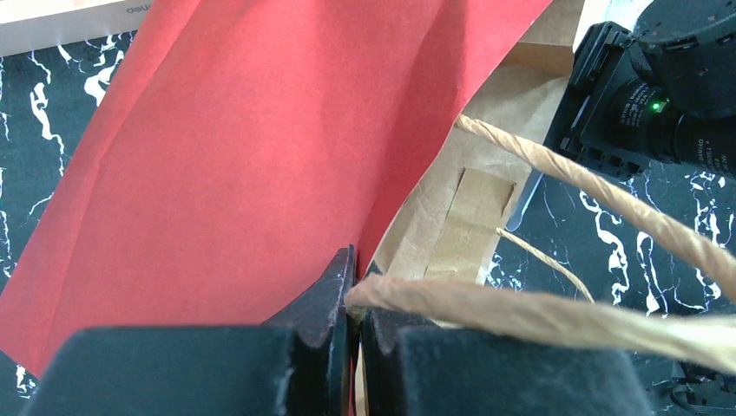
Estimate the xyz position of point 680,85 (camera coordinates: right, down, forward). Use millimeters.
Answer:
(161, -64, 186)

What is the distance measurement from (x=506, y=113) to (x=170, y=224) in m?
0.22

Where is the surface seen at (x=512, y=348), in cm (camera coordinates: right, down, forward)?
(1.3, 1.2, 3.2)

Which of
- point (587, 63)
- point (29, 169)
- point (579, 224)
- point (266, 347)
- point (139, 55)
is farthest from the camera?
point (579, 224)

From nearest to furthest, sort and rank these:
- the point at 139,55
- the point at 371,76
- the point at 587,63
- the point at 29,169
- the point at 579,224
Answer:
the point at 371,76, the point at 139,55, the point at 587,63, the point at 29,169, the point at 579,224

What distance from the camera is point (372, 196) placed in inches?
6.12

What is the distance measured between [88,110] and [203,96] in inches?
9.41

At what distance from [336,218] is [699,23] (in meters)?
0.18

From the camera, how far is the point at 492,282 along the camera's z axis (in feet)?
1.23

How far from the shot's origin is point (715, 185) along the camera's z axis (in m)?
0.42

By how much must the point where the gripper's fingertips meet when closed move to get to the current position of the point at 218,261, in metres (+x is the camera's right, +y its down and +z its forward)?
(-0.063, 0.004, 0.022)

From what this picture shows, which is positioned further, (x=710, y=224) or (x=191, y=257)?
(x=710, y=224)

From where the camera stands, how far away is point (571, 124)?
0.952 ft

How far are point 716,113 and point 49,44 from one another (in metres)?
0.49

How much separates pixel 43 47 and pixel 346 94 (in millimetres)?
341

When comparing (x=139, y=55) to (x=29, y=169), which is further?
(x=29, y=169)

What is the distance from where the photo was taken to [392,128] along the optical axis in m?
0.16

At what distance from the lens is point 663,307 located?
1.309 ft

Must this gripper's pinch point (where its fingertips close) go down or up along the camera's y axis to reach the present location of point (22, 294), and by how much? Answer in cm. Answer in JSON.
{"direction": "down", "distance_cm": 2.4}

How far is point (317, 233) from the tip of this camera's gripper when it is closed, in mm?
23

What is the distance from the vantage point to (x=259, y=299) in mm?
165

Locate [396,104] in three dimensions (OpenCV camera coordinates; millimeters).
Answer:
(15, -45, 157)

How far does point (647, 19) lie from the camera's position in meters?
0.19

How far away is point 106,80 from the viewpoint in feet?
1.12

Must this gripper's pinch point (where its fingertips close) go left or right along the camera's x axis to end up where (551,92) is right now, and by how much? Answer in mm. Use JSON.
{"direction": "right", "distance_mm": 128}
